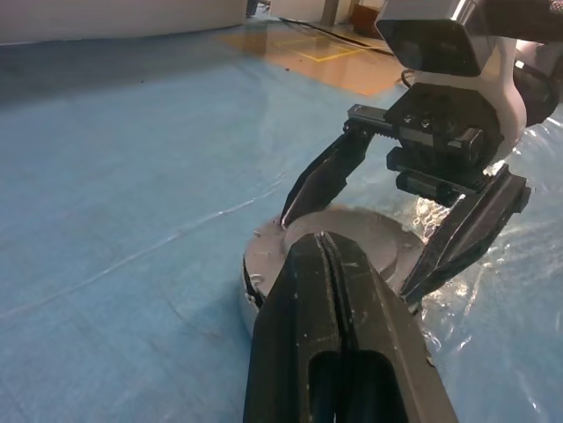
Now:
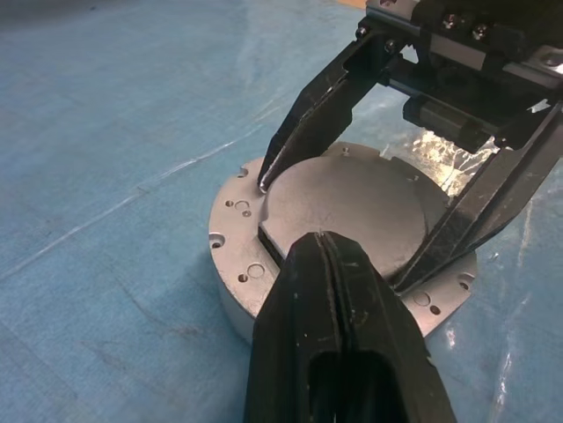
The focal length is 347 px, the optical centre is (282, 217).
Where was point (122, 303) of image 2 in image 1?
[166, 311]
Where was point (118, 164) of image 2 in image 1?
[164, 210]
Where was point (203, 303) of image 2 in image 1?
[225, 317]
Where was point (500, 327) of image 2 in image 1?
[443, 355]
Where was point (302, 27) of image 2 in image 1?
[314, 111]
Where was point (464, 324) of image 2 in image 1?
hidden
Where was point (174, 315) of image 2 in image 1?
[204, 323]
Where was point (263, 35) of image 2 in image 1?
[282, 115]
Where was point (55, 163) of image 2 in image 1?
[117, 205]
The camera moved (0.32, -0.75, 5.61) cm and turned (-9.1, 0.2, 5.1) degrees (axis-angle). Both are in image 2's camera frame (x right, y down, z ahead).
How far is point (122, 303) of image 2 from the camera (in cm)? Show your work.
Match in image 1: (166, 311)
Lens distortion: small
Corrected for the turn = (166, 311) rotated by (9.1, -0.2, -5.1) degrees = (174, 264)
Disparity in x = 174 - 122 = 52 px
Pixels from centre = 174 - 282 = -108 px
Depth = (focal length * move right - pixels from centre * move ahead) / disparity = (347 * 0.32 - (-108) * 5.61) / 52 = (111.04 - (-605.88)) / 52 = 716.92 / 52 = 13.8 cm
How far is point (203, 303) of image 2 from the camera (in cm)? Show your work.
Match in image 1: (225, 317)
Lens distortion: small
Corrected for the turn = (225, 317) rotated by (9.1, -0.2, -5.1) degrees = (232, 264)
Disparity in y = 264 - 303 = -39 px
Pixels from centre = 264 - 217 = 47 px
Depth = (focal length * move down - pixels from centre * move ahead) / disparity = (347 * (-0.75) - 47 * 5.61) / (-39) = (-260.25 - 263.67) / (-39) = -523.92 / (-39) = 13.4 cm
